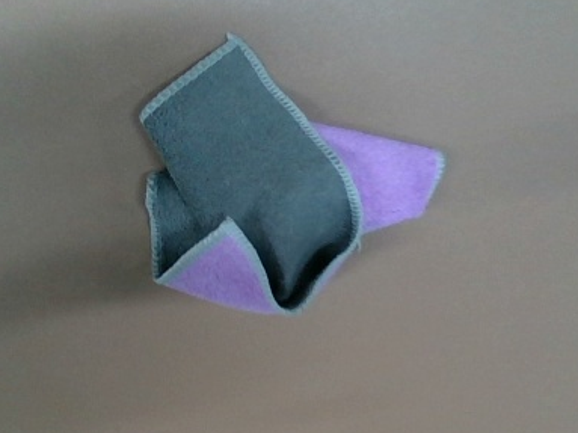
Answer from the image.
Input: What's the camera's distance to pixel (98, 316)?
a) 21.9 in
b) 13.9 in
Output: b) 13.9 in
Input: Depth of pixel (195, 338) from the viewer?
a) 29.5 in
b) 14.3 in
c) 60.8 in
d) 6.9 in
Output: b) 14.3 in
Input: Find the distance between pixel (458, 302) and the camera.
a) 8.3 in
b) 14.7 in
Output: b) 14.7 in
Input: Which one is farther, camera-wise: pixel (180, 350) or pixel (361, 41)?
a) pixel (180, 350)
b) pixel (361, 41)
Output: a) pixel (180, 350)
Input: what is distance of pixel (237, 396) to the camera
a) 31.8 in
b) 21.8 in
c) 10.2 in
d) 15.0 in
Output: d) 15.0 in
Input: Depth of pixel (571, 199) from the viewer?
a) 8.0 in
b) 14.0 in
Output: b) 14.0 in
